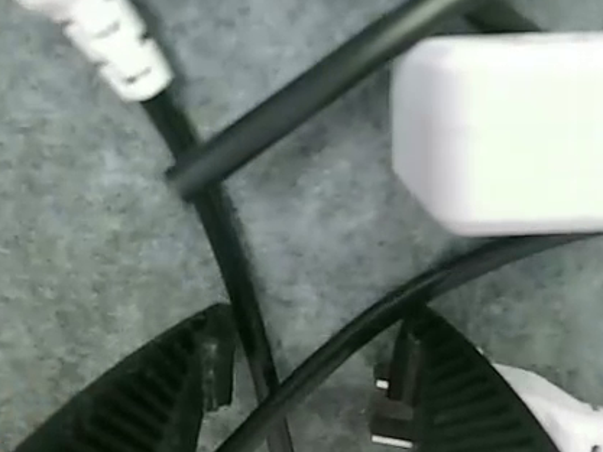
Checking: how far is the fat socket block located at [574, 130] from my camera right now? Use inches. The z-distance from the camera to the fat socket block located at [574, 130] is 2.9 in.
How far away from the viewer does the surface at [574, 306] sit? Use inches. The surface at [574, 306] sits 4.9 in from the camera.
I'd like the distance from the camera to the small white plug located at [589, 432]. Use inches. Measured from the camera, the small white plug located at [589, 432] is 4.6 in away.
